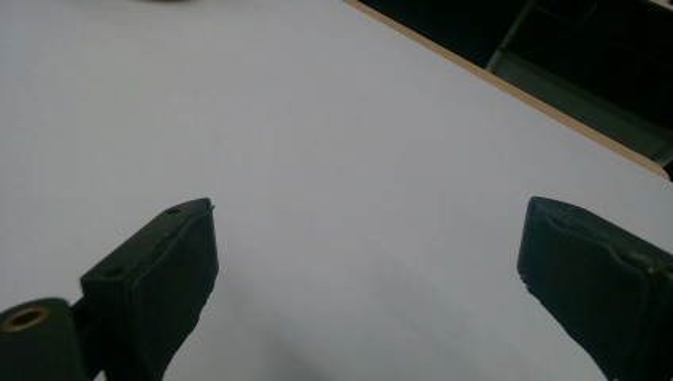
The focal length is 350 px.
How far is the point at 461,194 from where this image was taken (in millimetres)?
231

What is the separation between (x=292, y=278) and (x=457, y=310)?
0.266 ft

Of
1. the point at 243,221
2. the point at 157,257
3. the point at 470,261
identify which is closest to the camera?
the point at 157,257

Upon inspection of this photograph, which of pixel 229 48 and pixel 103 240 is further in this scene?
pixel 229 48

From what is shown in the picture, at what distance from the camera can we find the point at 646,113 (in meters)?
1.36

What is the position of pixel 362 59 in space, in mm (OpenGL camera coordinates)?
(27, 130, -342)

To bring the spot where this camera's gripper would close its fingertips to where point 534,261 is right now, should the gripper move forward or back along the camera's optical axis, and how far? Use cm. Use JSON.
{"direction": "back", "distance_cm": 2.6}

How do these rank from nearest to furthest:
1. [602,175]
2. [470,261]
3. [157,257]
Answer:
[157,257]
[470,261]
[602,175]

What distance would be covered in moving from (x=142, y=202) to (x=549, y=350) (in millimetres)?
205

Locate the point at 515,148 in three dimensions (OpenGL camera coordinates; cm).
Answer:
(15.5, 3.6, -29.7)

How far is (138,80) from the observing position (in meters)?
0.22

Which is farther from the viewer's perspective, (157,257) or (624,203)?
(624,203)

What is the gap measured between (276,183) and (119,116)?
97mm

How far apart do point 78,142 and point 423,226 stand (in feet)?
0.62

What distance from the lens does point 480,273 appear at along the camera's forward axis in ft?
0.61

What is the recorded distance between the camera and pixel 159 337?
6.6 cm

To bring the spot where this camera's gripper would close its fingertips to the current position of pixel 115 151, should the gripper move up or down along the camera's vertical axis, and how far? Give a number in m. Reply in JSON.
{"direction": "up", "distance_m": 0.026}

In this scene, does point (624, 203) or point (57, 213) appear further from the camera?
point (624, 203)

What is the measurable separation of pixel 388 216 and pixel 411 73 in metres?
0.21

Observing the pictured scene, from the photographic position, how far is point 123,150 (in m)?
0.18

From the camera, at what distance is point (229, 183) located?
18.2 centimetres

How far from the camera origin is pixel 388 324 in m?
0.15

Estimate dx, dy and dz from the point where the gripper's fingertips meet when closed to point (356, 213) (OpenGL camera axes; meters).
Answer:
(0.003, -0.006, -0.080)

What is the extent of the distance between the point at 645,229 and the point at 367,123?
228 mm

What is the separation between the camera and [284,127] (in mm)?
229

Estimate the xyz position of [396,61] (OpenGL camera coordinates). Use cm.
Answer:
(6.3, 13.6, -36.2)

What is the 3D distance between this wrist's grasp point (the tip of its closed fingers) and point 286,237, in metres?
0.07
